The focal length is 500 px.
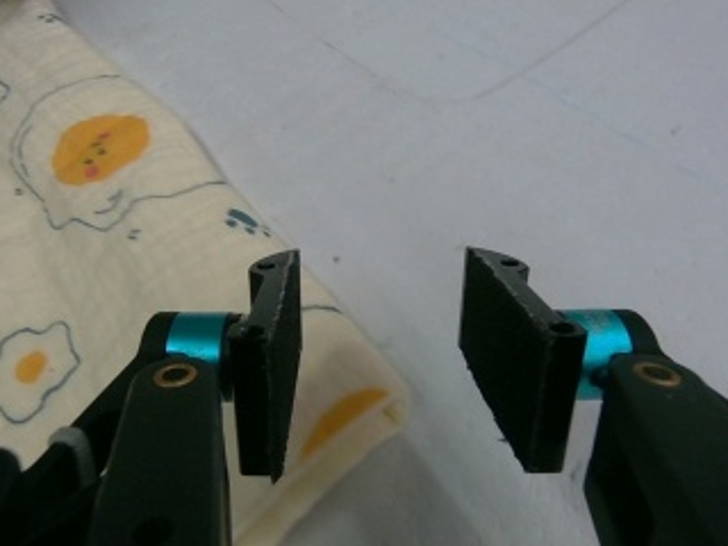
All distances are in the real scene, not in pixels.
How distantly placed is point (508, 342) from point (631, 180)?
0.104 meters

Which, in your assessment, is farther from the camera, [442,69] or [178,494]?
[442,69]

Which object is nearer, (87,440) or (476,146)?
(87,440)

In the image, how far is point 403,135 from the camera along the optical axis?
17.9cm

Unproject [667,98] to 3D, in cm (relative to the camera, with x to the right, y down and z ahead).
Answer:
(10.4, -6.0, 17.6)

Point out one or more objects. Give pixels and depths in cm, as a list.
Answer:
- cloth [10, 228]: 17.3 cm

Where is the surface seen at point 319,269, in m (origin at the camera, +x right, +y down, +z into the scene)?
(-0.014, -0.001, 0.152)

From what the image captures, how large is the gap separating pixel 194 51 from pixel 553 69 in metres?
0.153

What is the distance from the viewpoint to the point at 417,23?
21.3 centimetres

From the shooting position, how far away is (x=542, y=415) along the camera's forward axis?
0.075 m

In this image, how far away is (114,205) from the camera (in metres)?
0.148

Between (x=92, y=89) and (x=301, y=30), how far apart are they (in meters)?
0.093

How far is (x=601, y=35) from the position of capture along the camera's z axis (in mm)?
197

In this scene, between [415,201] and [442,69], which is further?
[442,69]

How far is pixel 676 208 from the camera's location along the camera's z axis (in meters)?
0.153

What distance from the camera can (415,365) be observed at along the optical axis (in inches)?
5.26

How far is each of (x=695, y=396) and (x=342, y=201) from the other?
119 mm

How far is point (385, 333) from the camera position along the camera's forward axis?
139mm
